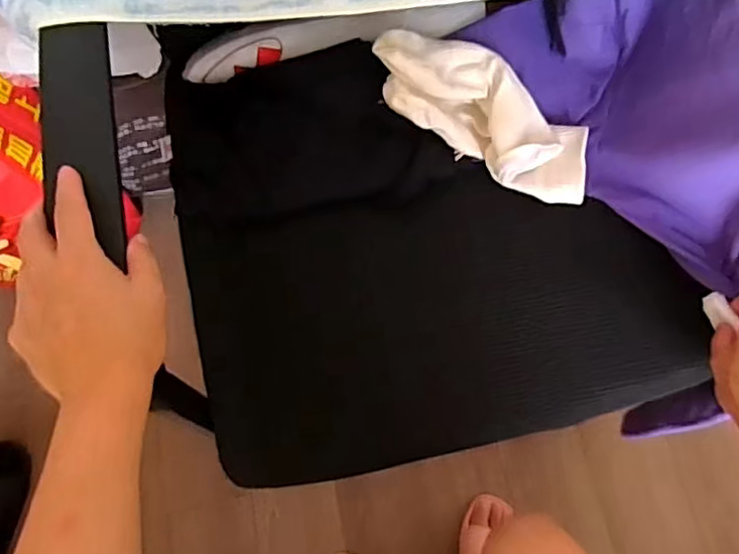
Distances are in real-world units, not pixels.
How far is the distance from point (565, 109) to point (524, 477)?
581 mm

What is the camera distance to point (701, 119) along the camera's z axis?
0.479 meters

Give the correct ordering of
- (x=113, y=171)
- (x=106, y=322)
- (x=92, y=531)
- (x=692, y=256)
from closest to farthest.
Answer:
(x=92, y=531) < (x=106, y=322) < (x=113, y=171) < (x=692, y=256)

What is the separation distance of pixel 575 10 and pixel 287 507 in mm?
756

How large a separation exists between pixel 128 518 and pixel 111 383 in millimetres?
68

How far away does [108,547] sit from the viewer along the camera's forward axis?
27.0 cm

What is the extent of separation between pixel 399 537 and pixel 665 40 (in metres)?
0.734

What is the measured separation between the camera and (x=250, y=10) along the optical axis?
0.486 meters

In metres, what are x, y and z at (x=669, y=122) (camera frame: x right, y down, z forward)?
(0.252, -0.130, 0.507)

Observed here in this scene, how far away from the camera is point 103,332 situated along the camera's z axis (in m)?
0.322

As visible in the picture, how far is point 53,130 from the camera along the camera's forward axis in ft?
1.307

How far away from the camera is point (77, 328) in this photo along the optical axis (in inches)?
12.77

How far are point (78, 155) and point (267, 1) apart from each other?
211mm

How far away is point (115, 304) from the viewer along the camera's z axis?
1.065 ft

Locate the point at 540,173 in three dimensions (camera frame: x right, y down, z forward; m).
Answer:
(0.160, -0.097, 0.566)

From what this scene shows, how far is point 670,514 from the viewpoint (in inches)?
35.25

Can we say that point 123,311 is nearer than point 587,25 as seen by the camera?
Yes

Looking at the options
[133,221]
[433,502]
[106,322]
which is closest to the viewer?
[106,322]

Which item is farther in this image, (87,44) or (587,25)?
(587,25)

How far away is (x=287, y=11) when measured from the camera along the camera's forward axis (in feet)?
1.611

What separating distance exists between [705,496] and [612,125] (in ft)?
2.063

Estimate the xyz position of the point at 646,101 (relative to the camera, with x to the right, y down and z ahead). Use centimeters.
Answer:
(24.5, -15.6, 53.5)

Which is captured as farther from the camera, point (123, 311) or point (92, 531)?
point (123, 311)
